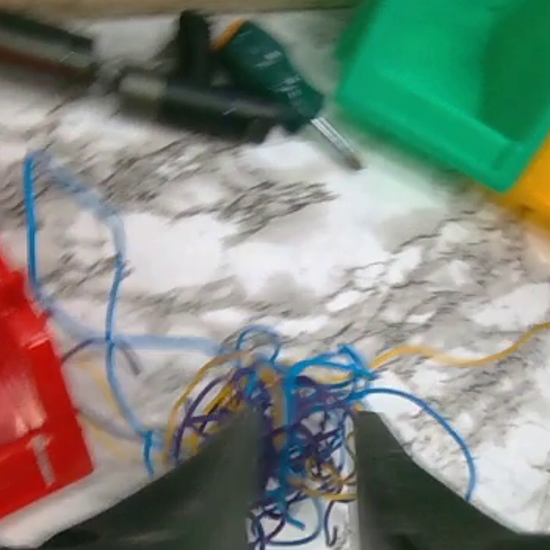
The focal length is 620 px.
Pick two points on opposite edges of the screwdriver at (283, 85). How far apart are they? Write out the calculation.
Real span ≈ 9.5 cm
Edge pixels: (225, 34), (355, 149)
Span in pixels = √((355 − 225)² + (149 − 34)²) = 174 px
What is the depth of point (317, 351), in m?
0.31
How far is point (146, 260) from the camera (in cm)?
28.3
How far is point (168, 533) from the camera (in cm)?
7.4
